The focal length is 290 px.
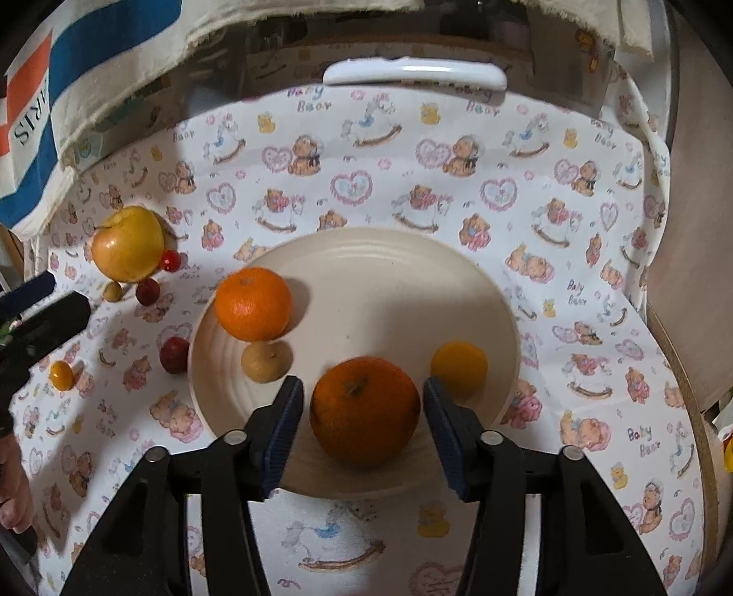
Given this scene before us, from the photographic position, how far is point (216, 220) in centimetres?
26.4

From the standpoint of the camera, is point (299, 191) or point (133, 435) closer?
point (133, 435)

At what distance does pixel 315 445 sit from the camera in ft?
0.424

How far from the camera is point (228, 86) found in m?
0.195

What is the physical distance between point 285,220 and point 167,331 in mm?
149

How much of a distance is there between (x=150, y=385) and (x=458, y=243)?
0.284 m

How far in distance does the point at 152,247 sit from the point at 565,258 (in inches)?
16.41

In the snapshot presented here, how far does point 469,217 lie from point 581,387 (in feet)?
0.568

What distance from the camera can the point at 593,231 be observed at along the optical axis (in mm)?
210

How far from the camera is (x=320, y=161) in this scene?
0.222 m

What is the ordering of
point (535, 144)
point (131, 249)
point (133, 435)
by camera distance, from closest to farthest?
1. point (133, 435)
2. point (535, 144)
3. point (131, 249)

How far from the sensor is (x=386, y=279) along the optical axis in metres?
0.213

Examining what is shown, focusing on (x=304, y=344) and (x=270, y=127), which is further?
(x=270, y=127)

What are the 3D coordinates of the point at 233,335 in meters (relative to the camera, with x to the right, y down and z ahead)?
(-0.082, 0.023, 0.163)

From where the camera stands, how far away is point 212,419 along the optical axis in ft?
0.396

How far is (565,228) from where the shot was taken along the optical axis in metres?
0.218

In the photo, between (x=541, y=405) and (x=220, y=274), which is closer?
(x=541, y=405)

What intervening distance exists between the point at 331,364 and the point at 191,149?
0.239m

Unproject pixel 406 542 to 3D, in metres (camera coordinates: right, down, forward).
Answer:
(0.019, 0.111, 0.095)

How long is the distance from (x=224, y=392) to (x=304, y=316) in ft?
0.244

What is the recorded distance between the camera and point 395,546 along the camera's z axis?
94 mm

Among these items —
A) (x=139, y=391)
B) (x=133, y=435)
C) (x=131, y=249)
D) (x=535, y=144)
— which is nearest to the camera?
(x=133, y=435)

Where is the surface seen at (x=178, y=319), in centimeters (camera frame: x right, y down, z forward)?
(-15.9, 1.7, 20.6)
